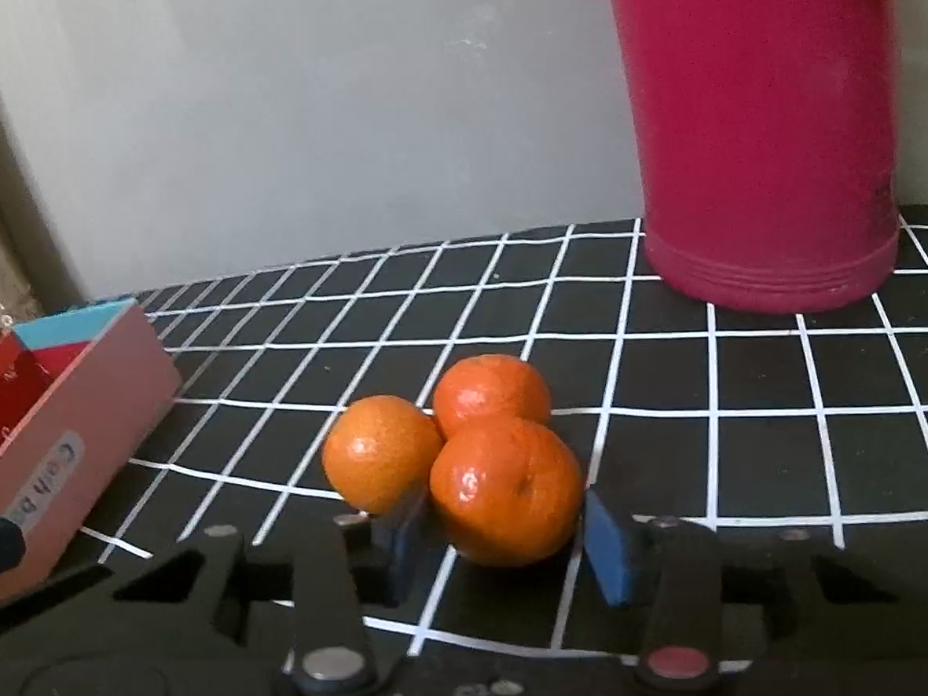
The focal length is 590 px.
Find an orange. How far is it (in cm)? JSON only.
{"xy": [505, 481], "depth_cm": 13.1}
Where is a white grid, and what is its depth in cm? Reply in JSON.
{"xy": [710, 339], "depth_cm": 22.8}
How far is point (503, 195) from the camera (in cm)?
37.3
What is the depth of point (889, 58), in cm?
16.8
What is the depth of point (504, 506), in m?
0.129
